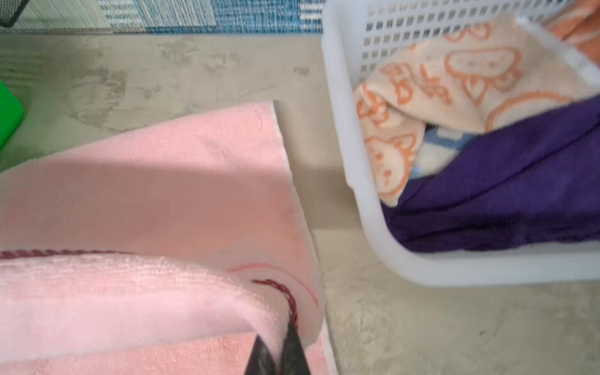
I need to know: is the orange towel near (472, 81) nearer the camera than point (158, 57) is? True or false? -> true
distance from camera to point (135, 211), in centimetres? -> 27.9 centimetres
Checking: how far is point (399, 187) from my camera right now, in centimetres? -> 22.3 centimetres
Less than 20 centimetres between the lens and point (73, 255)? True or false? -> true
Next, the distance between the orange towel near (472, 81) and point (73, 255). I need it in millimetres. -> 260 millimetres
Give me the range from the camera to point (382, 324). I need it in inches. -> 9.1 inches
